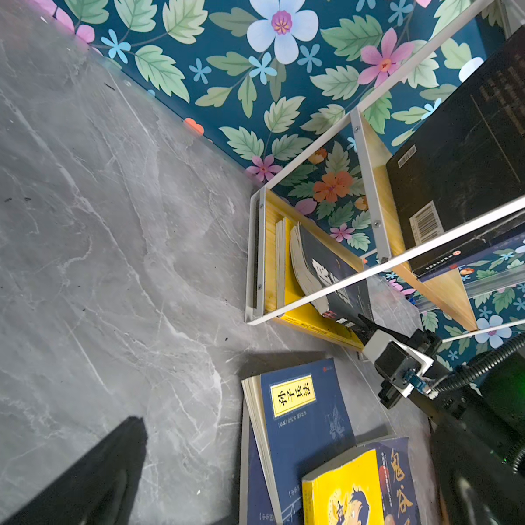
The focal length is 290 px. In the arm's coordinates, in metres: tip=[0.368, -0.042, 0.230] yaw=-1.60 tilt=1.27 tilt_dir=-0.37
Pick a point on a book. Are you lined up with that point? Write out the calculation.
Book: at (298, 414)
Where the gripper would land if lowered vertically: (68, 476)
Error right in the picture ≈ 0.211 m
Error up in the picture ≈ 0.065 m
Picture right, in the arm's axes = (cos(yaw), sin(yaw)) = (cos(-1.60), sin(-1.60)) = (-0.029, -1.000)
Picture up, in the arm's axes = (-sin(yaw), cos(yaw)) = (1.000, -0.029)
Move = error right · picture right + error up · picture up = 0.211 · (-0.029, -1.000) + 0.065 · (1.000, -0.029) = (0.059, -0.213) m
Target = tip + move = (0.368, -0.042) + (0.059, -0.213) = (0.427, -0.255) m
Length of the move = √(0.059² + (-0.213)²) = 0.221 m
Lined up (within 0.02 m)? 0.221 ≥ 0.02, so no
